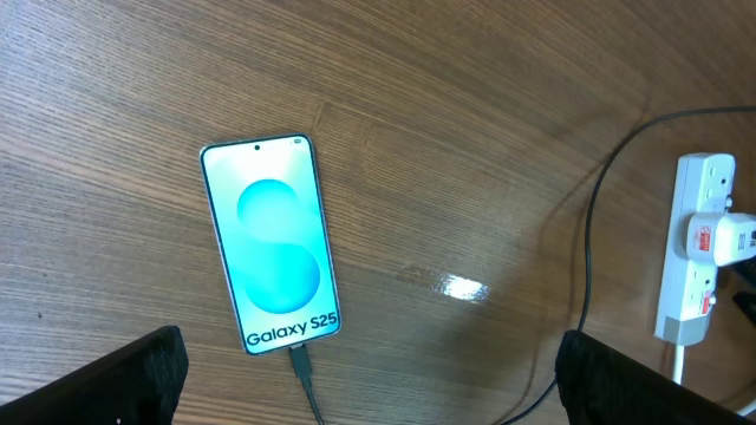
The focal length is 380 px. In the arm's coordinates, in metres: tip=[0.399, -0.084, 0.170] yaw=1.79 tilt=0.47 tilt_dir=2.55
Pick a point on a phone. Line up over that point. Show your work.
Phone: pixel (273, 241)
Spot straight below the gripper: (287, 227)
Offset right in the image ≈ -0.009 m
Offset up in the image ≈ -0.009 m
Image right, in the arm's axes = (cos(yaw), sin(yaw)) = (cos(1.79), sin(1.79)) = (-0.217, 0.976)
Image up, in the arm's axes = (-sin(yaw), cos(yaw)) = (-0.976, -0.217)
Move = offset right × image right + offset up × image up = -0.009 × (-0.217, 0.976) + (-0.009) × (-0.976, -0.217) = (0.011, -0.007) m
New position = tip + move = (0.399, -0.084) + (0.011, -0.007) = (0.410, -0.091) m
Length of the move = √(0.011² + (-0.007)²) = 0.013 m
Lined up before moving (within 0.02 m)? 0.013 < 0.02, so yes
